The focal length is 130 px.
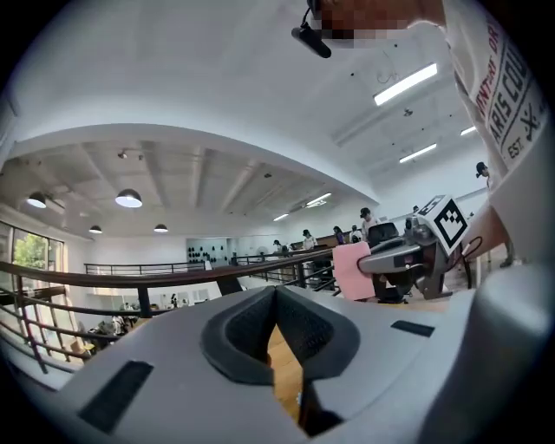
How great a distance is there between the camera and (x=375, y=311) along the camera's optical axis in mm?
54

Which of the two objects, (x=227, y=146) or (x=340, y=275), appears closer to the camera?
(x=340, y=275)

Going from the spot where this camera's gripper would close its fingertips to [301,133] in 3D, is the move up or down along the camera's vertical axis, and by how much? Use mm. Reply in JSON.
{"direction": "up", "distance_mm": 1596}

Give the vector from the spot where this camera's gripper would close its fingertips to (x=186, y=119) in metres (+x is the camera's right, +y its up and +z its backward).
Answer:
(-0.789, 0.970, -0.731)

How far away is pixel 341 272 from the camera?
0.211 metres

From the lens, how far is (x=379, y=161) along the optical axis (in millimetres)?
3352

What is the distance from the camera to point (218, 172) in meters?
3.468

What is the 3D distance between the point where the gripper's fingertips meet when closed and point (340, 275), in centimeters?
15.4

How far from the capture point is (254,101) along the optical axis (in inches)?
58.74

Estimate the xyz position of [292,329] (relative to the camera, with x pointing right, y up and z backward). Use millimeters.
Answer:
(13, -77, -79)

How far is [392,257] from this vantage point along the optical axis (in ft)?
0.504

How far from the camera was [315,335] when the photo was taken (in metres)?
0.060

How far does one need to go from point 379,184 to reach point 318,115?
131.46 inches

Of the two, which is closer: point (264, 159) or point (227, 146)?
point (227, 146)

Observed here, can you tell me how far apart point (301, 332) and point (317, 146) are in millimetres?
2707

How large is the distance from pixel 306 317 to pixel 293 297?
0.018 m

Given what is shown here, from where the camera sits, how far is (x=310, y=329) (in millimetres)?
64

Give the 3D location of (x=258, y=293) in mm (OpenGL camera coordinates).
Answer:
(-12, -52, -89)

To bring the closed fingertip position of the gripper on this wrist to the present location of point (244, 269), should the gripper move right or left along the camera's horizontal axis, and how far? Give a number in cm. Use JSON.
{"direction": "left", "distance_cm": 22.4}

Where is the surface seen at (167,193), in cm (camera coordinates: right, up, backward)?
(-366.0, 100.3, -371.1)

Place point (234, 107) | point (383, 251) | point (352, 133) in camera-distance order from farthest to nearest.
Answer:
point (352, 133) → point (234, 107) → point (383, 251)

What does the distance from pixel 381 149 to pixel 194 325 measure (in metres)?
4.705

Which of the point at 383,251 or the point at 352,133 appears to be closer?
the point at 383,251

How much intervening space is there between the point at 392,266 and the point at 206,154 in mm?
3630

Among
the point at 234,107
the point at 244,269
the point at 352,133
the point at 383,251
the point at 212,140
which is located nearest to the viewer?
the point at 383,251

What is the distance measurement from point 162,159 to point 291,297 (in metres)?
3.987

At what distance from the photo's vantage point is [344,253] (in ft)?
0.710
